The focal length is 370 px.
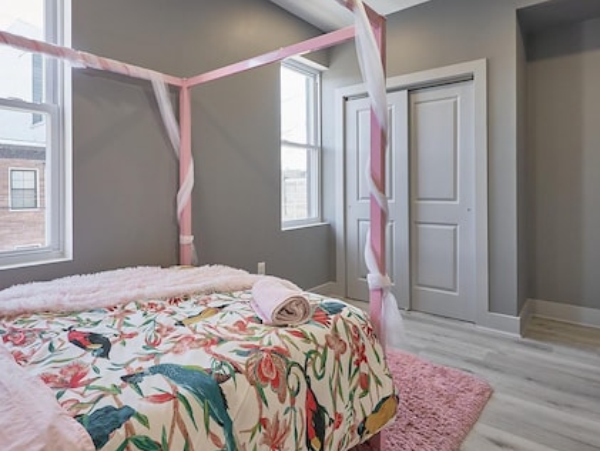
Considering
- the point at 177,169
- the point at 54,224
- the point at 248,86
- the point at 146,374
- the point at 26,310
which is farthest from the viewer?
the point at 248,86

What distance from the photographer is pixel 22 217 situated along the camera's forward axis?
6.45 feet

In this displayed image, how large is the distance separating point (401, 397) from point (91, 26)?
8.73 ft

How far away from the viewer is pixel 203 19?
2.59 metres

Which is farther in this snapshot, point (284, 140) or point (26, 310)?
point (284, 140)

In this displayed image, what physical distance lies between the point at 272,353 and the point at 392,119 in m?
2.78

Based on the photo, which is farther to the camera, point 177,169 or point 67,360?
point 177,169

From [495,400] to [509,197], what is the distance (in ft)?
4.96

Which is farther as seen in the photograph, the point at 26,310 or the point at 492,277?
the point at 492,277

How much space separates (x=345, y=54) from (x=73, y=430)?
3656 millimetres

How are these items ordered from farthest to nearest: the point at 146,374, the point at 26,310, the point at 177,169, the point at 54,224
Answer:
the point at 177,169 → the point at 54,224 → the point at 26,310 → the point at 146,374

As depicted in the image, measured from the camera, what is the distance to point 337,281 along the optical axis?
152 inches

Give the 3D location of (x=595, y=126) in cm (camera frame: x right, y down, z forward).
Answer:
(233, -79, 292)

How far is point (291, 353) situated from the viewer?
121 cm

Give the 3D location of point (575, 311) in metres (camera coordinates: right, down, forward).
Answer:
(2.23, 0.69, 3.10)

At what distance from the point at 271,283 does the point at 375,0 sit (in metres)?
2.72

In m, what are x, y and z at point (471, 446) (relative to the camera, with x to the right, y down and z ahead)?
(0.74, 0.95, 1.69)

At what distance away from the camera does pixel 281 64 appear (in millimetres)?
3326

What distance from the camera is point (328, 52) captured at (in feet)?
12.2

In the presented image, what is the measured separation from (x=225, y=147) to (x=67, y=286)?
148cm

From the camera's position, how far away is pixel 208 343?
3.92ft

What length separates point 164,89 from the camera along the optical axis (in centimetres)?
224

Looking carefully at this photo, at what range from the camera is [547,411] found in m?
1.93
